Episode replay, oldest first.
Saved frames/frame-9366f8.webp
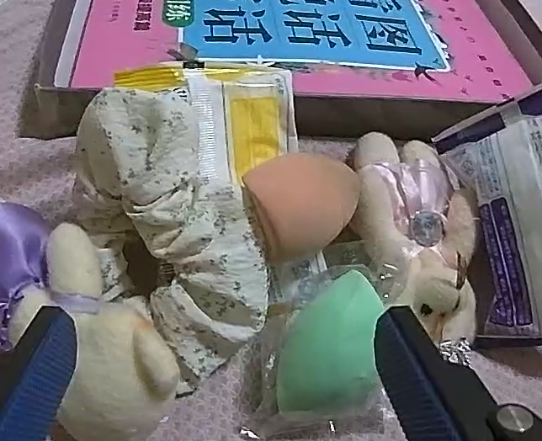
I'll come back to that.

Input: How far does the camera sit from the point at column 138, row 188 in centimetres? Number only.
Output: 17.4
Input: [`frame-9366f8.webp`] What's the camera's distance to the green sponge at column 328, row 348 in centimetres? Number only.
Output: 17.2
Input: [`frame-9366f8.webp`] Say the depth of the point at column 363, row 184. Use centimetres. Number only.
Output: 21.8
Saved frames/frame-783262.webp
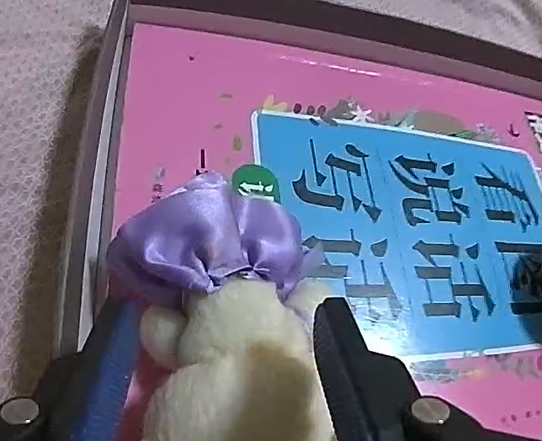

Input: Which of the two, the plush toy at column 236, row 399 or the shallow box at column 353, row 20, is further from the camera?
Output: shallow box
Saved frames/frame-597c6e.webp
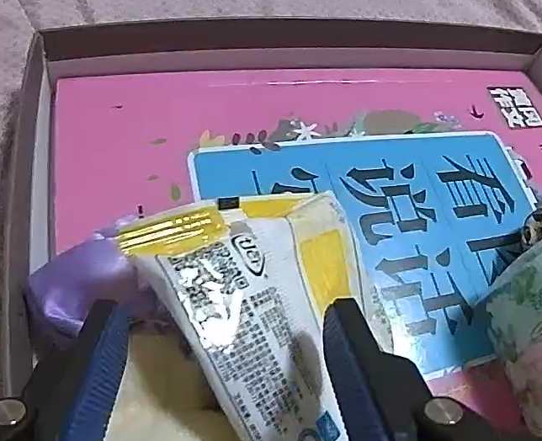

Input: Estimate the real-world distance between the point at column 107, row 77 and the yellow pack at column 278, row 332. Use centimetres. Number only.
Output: 15.8
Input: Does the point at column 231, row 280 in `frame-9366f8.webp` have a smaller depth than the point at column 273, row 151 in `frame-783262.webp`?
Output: yes
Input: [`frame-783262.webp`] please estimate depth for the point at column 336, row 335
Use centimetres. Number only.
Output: 10.1
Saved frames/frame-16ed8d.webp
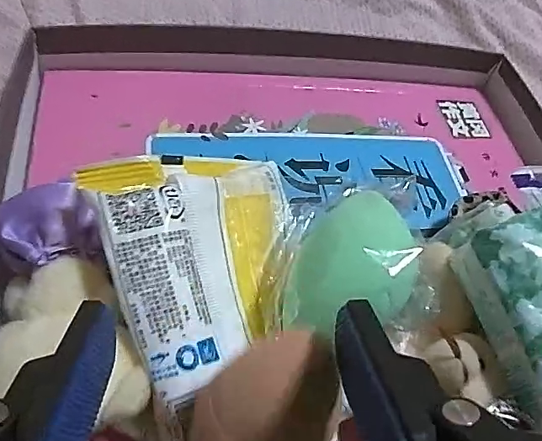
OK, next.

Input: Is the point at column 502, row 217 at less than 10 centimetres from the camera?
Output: no
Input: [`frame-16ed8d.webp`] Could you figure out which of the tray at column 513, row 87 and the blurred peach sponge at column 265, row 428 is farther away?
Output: tray
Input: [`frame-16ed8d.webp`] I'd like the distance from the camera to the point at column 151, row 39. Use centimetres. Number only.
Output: 26.4
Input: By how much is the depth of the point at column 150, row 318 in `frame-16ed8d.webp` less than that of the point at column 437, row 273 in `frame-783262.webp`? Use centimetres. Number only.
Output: 6.9
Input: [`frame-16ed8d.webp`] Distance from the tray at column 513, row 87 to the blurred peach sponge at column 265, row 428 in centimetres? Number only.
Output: 28.6
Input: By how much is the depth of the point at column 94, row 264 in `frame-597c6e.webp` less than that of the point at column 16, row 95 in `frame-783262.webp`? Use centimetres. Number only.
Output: 4.4
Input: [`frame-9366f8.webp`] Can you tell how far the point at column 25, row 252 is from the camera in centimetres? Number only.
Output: 16.2
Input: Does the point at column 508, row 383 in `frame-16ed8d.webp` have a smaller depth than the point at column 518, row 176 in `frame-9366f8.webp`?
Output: yes
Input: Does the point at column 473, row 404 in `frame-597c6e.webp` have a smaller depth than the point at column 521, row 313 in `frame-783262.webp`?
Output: yes
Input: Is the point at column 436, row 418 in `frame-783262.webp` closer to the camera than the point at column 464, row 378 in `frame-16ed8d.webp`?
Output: yes
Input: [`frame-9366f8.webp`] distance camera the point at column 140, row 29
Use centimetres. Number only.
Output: 28.7
